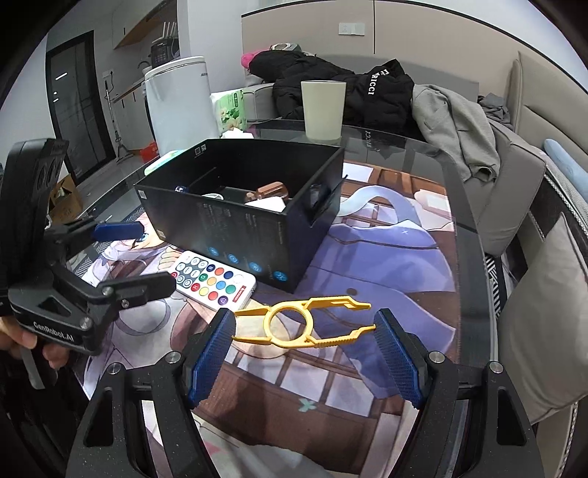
(1) The green tissue pack at (230,110) — depth (inches)?
Solution: 17.4 inches
(2) How far off is the surface at (375,390) from the surface at (265,68) (inches)?
Solution: 51.6 inches
(3) From where this photo was taken, how far away is the surface at (453,172) (inches)?
Solution: 13.5 inches
